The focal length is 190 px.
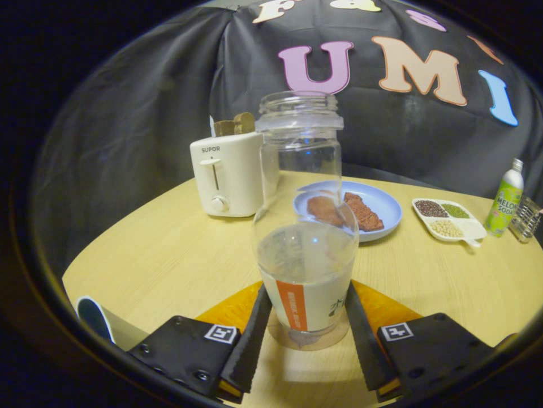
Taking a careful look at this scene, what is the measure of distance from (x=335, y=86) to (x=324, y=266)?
2.276 feet

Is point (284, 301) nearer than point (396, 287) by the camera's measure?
Yes

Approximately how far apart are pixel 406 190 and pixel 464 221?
0.19 metres

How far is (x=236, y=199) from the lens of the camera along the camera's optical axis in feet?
1.11

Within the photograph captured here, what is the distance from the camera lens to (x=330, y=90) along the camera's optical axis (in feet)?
1.72

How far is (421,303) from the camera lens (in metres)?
0.12

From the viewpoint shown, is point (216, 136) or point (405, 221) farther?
point (216, 136)

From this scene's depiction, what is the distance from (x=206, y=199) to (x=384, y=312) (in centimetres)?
35.2

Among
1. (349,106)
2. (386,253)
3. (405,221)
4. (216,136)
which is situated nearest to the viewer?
(386,253)

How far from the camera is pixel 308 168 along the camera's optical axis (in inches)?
3.08

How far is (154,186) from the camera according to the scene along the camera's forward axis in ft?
2.03

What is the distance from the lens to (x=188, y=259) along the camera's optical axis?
260 millimetres

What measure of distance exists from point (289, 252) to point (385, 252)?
201 mm

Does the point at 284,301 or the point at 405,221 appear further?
the point at 405,221

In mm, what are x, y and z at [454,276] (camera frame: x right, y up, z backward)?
(233, -112, -132)

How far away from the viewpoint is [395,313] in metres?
0.07

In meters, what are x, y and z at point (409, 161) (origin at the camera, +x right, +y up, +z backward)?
(0.475, 0.184, -0.503)

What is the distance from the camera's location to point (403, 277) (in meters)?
0.17

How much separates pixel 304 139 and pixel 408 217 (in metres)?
0.32

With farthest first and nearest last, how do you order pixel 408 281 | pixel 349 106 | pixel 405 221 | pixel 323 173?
pixel 349 106, pixel 405 221, pixel 408 281, pixel 323 173

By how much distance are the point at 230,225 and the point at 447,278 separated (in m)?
0.37

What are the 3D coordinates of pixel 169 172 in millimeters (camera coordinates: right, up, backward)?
(-429, 148, -672)

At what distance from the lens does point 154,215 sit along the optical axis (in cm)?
42.6
